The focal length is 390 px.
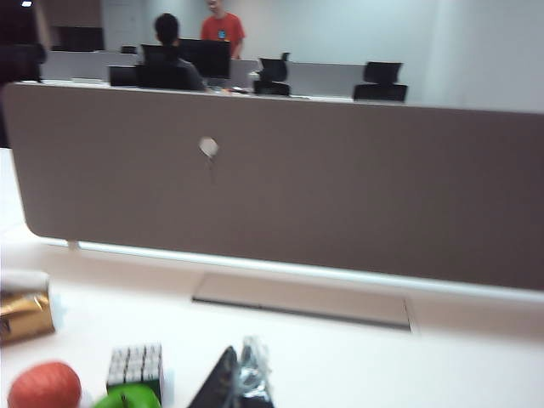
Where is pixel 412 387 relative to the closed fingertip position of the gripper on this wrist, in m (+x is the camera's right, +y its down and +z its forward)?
(0.188, 0.206, 0.416)

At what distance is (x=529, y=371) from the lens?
0.541 m

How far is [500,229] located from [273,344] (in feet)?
1.411

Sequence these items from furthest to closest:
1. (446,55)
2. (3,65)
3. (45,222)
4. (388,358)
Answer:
(446,55)
(3,65)
(45,222)
(388,358)

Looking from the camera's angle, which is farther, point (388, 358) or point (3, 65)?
point (3, 65)

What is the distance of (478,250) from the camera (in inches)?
27.00

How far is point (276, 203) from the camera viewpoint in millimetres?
713

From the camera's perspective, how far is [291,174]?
687mm

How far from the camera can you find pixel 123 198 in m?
0.760

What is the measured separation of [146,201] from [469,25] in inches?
140.13

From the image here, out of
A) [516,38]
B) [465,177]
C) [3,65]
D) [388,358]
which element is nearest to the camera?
[388,358]

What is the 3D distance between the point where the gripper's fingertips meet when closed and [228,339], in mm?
523

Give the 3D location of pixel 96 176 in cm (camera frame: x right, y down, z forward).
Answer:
(-34.9, -5.1, 75.1)

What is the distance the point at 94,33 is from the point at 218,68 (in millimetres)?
1860

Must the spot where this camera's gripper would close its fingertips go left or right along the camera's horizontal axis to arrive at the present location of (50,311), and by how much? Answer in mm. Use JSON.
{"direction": "left", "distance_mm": 327}

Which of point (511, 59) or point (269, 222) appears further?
point (511, 59)

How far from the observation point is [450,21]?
3.696 meters

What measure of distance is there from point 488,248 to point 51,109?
824 millimetres

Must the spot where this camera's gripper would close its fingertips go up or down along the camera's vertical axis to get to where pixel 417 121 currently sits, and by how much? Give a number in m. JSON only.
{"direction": "up", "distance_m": 0.166}

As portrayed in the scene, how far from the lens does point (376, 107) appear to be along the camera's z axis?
24.40 inches

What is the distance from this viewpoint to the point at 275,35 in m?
4.352

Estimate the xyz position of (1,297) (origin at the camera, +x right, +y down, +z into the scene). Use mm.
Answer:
(-404, 138, 566)

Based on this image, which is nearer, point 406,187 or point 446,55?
point 406,187

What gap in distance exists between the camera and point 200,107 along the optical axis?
667 mm

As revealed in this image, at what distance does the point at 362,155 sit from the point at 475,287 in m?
0.347

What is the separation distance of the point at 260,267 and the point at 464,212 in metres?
0.392

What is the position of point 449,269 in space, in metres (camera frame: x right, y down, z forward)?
(0.314, 0.123, 0.708)
